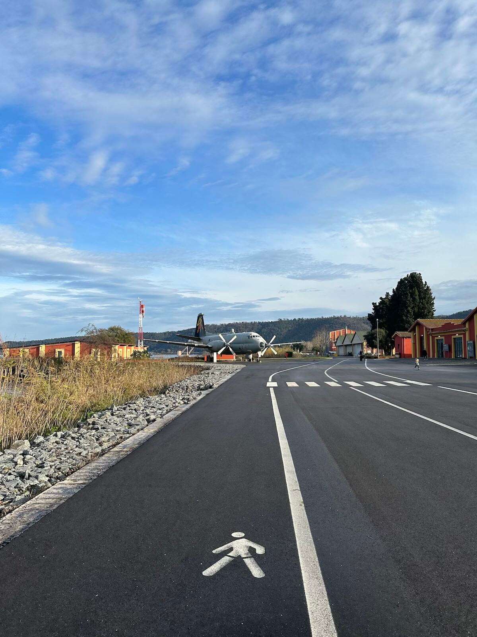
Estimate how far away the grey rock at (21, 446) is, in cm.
843.8
